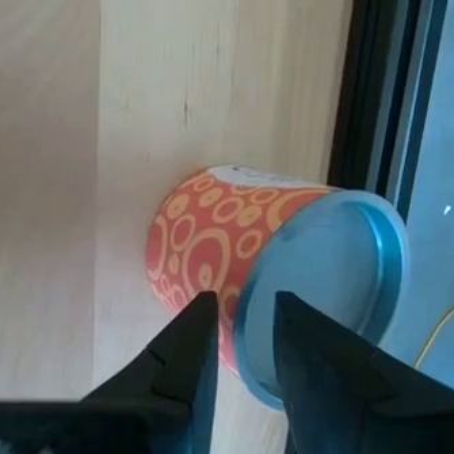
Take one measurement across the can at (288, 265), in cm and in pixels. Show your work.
True size: about 6.5 cm
Edges: (197, 173), (349, 327)
Size in the image = sqrt((349 - 197)^2 + (327 - 173)^2) = 216 px
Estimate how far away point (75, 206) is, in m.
0.131
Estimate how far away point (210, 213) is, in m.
0.119
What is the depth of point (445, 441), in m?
0.040
